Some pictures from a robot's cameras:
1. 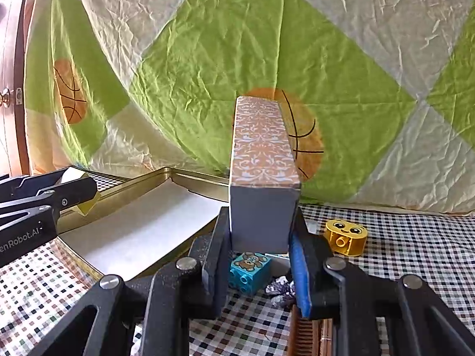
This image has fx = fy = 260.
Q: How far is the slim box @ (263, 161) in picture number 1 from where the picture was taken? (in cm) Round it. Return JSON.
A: {"estimate_cm": 10}
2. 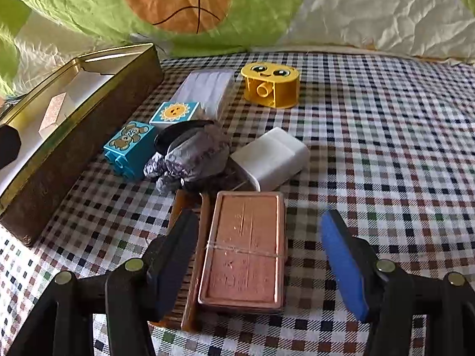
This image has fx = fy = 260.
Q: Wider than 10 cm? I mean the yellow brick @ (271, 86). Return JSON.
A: {"estimate": false}
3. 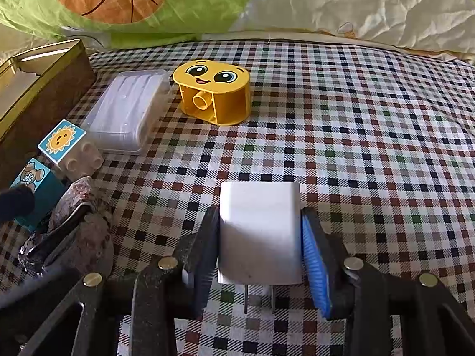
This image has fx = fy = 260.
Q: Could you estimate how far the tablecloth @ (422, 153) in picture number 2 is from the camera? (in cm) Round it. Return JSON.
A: {"estimate_cm": 19}
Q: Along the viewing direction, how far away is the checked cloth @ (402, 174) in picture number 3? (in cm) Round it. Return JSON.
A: {"estimate_cm": 16}
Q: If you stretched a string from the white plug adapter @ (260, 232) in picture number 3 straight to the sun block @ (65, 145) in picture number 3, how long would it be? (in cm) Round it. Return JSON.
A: {"estimate_cm": 14}
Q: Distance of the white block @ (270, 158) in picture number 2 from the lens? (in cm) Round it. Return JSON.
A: {"estimate_cm": 18}
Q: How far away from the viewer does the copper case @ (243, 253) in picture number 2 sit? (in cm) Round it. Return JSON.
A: {"estimate_cm": 13}
